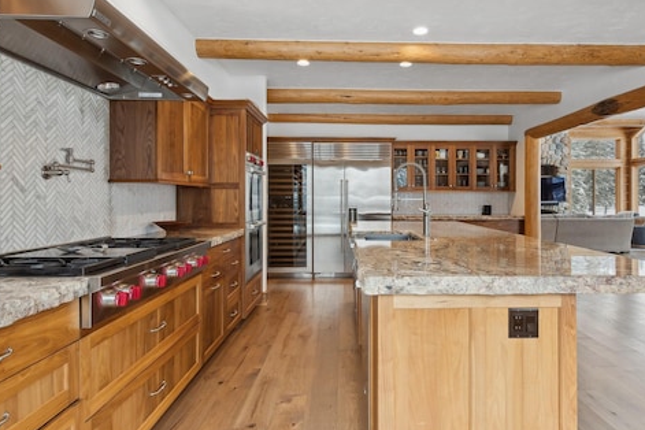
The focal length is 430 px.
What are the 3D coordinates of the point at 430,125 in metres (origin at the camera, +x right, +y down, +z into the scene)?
(1.91, -1.58, 7.35)

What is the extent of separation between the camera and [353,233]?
3.27 m

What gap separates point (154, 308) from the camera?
7.11 feet

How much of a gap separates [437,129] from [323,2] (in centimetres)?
486

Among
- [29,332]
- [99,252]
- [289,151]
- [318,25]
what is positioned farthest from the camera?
[289,151]

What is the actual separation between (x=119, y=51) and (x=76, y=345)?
1.31 meters

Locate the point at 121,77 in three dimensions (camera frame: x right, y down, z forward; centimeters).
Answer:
(-114, -79, 253)

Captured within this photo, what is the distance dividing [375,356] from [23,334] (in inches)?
45.0

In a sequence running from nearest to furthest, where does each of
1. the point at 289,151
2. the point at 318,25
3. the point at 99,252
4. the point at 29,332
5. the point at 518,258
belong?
1. the point at 29,332
2. the point at 518,258
3. the point at 99,252
4. the point at 318,25
5. the point at 289,151

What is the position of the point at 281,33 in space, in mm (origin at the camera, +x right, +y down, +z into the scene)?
(-345, -1564, 3661)

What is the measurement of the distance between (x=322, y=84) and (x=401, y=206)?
2899 millimetres

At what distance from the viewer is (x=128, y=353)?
6.33 feet

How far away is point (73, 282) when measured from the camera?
1569 mm

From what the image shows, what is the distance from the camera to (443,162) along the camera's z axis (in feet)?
24.1

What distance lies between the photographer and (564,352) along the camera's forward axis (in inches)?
58.2

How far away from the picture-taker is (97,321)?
1667 mm

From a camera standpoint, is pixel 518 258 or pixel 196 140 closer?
pixel 518 258

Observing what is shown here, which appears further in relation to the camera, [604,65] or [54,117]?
[604,65]

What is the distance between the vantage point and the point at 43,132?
7.82ft

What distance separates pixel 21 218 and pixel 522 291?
229cm

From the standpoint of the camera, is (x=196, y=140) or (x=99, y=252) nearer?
(x=99, y=252)

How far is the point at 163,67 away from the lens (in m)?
2.32

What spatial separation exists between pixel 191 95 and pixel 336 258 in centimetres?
397
